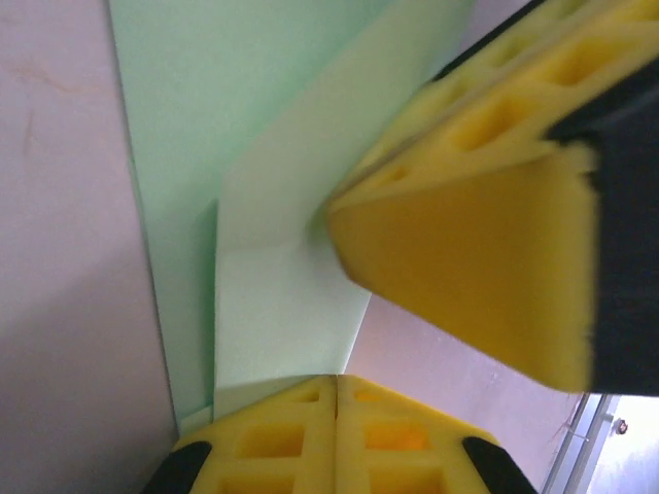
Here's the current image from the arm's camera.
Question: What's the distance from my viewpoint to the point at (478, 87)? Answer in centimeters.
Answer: about 6.4 centimeters

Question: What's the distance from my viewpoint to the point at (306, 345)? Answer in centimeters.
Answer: about 8.9 centimeters

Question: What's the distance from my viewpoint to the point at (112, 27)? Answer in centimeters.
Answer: about 6.1 centimeters

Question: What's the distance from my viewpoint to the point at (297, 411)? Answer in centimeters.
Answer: about 7.4 centimeters

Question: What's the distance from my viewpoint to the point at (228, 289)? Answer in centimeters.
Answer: about 7.5 centimeters

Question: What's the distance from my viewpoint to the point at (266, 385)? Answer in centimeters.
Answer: about 8.3 centimeters

